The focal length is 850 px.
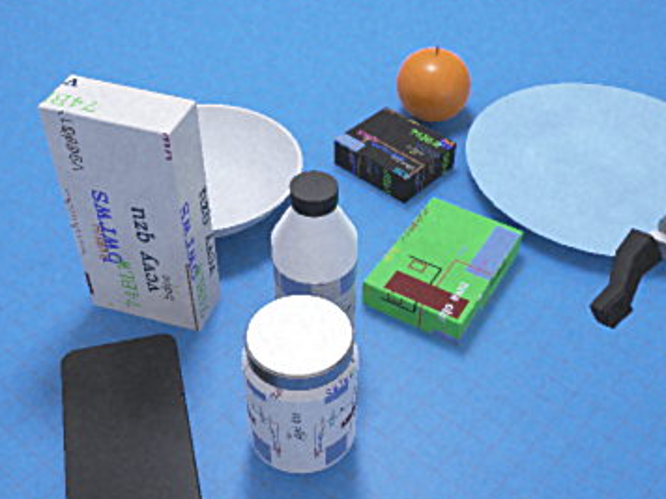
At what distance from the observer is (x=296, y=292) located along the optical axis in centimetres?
55.3

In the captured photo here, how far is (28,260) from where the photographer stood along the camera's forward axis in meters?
0.681

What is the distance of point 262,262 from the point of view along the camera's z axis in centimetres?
68.0

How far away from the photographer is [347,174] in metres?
0.762

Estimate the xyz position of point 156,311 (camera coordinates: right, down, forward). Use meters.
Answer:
(-0.127, 0.045, 0.627)

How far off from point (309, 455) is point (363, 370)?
9.6 centimetres

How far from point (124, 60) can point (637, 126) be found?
0.523 meters

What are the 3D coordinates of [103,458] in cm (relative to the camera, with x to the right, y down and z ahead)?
(-14.2, 13.1, 54.2)

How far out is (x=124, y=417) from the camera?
0.564 meters

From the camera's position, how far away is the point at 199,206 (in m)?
0.574

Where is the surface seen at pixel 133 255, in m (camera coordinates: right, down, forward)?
(-0.135, 0.004, 0.592)

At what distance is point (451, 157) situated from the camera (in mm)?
759

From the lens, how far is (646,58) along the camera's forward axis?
3.006 ft

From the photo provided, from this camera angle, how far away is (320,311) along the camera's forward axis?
1.663 feet

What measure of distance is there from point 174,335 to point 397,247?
179mm
